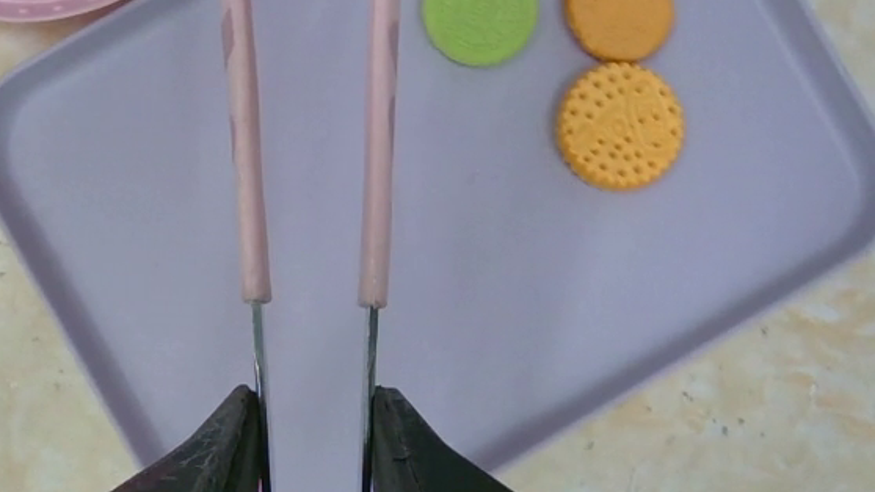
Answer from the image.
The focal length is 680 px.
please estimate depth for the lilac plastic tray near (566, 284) In this image, the depth of the lilac plastic tray is roughly 26.5 cm.
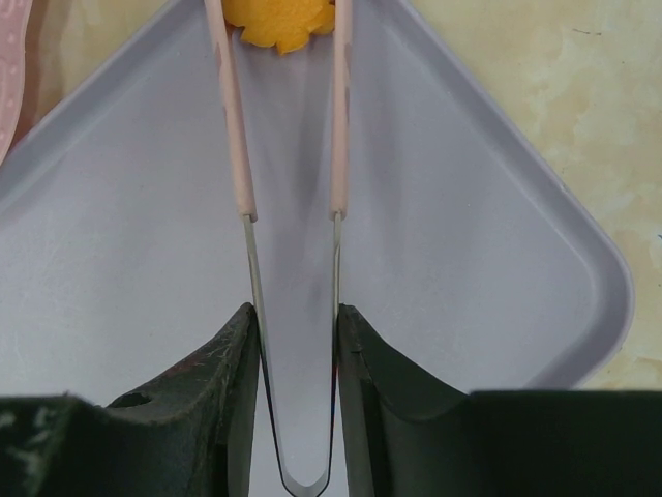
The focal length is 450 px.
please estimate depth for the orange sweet In this image, the depth of the orange sweet is roughly 17.0 cm.
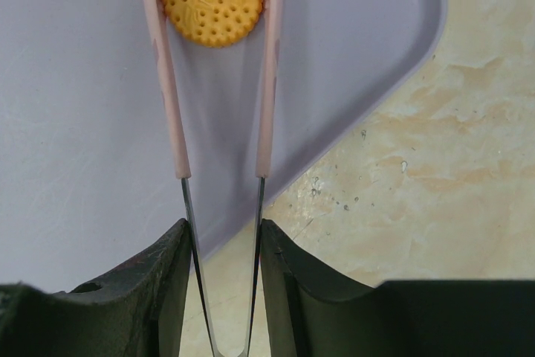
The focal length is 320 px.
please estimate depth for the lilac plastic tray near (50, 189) In this image, the depth of the lilac plastic tray is roughly 18.0 cm.
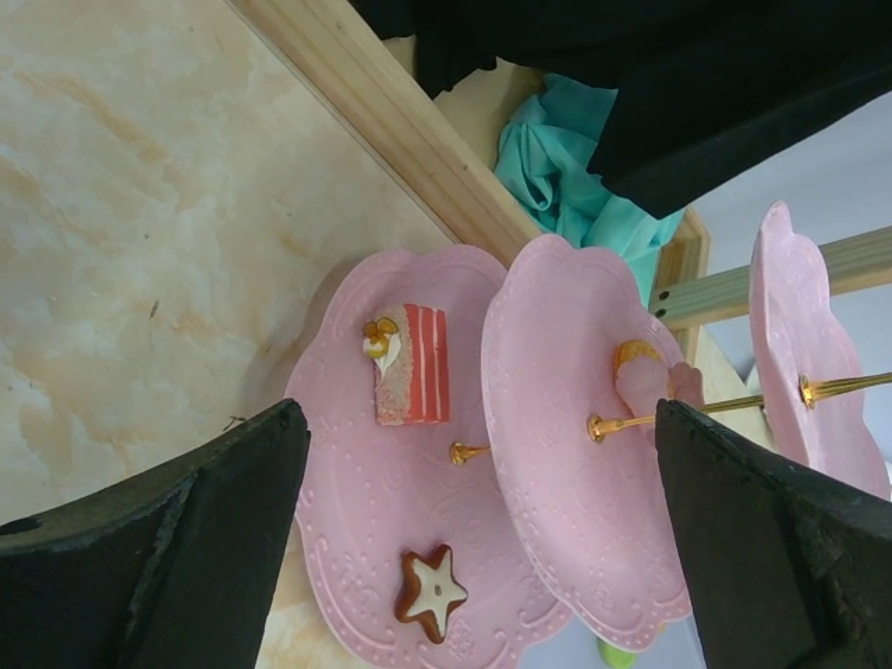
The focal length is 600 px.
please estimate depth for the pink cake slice In this image, the depth of the pink cake slice is roughly 32.4 cm.
